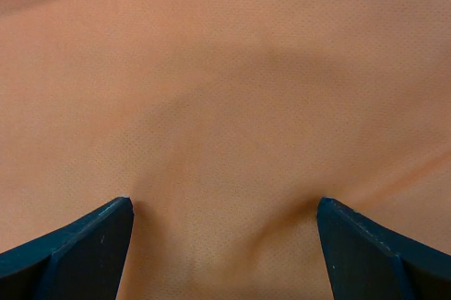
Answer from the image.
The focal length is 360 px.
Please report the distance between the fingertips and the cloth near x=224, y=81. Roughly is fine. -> 2 inches.
